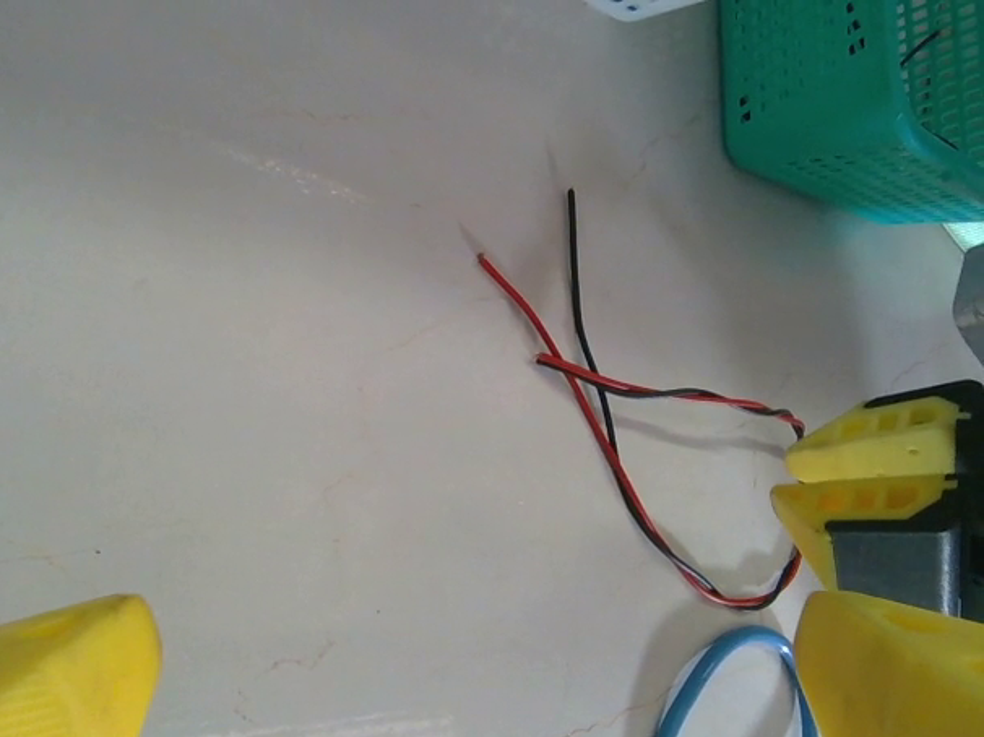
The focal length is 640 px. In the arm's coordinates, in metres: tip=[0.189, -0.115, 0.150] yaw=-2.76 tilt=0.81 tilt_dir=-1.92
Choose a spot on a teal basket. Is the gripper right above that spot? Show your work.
Teal basket: pixel (856, 96)
Where the gripper would land: (231, 539)
Offset right in the image: about 0.247 m
Offset up in the image: about 0.190 m
Image right, in the arm's axes = (cos(yaw), sin(yaw)) = (cos(-2.76), sin(-2.76)) = (-0.928, -0.372)
Image up, in the arm's axes = (-sin(yaw), cos(yaw)) = (0.372, -0.928)
Move = offset right * image right + offset up * image up = 0.247 * (-0.928, -0.372) + 0.190 * (0.372, -0.928) = (-0.159, -0.268) m
Goal = tip + move = (0.189, -0.115) + (-0.159, -0.268) = (0.030, -0.383) m
Distance to move = sqrt((-0.159)^2 + (-0.268)^2) = 0.312 m
Lined up (within 0.02 m)? 0.312 >= 0.02, so no
